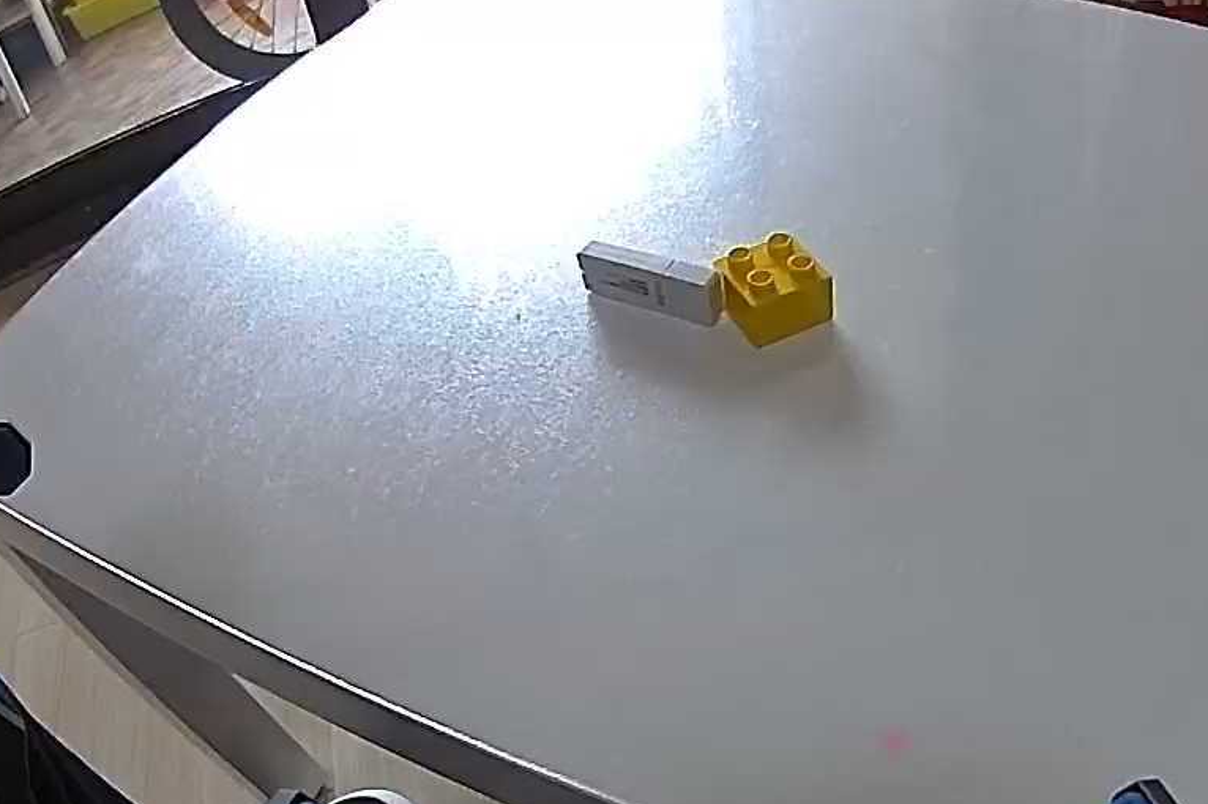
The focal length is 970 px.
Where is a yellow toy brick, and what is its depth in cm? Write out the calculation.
Position in the image: (776, 292)
Endpoints: (722, 306), (824, 269)
Span in the image = sqrt((824 - 722)^2 + (306 - 269)^2) = 109 px
Physical span: about 3.8 cm
Depth = focal length * physical span / span in the image = 970 * 3.8 / 109 = 33.8 cm
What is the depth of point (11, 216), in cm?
126.4
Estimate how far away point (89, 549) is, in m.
0.312
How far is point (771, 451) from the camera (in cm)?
30.5
